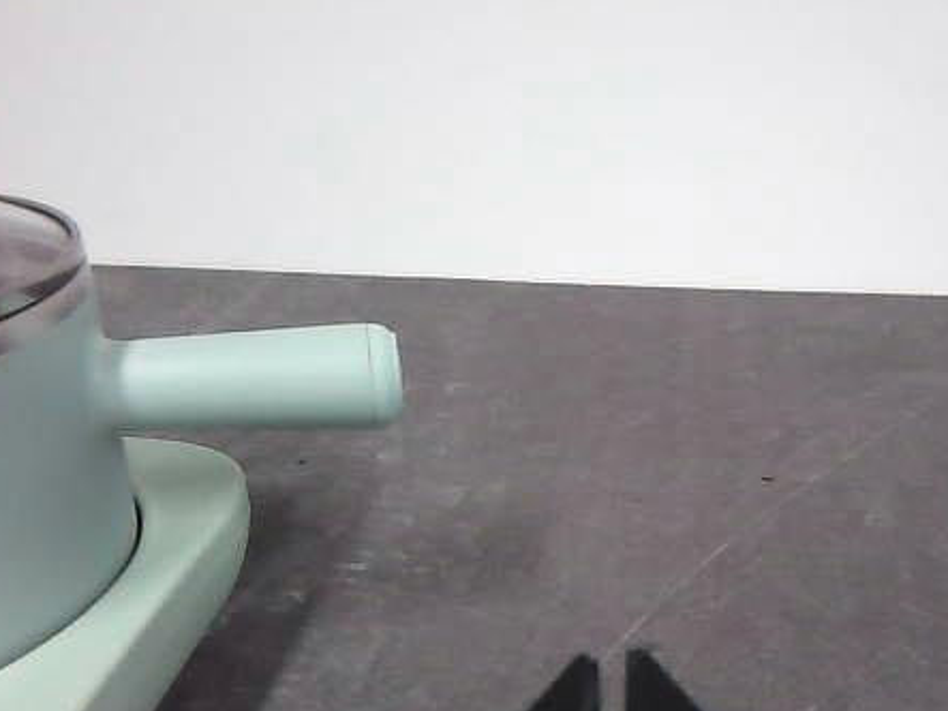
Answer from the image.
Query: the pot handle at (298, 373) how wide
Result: 0.027 meters
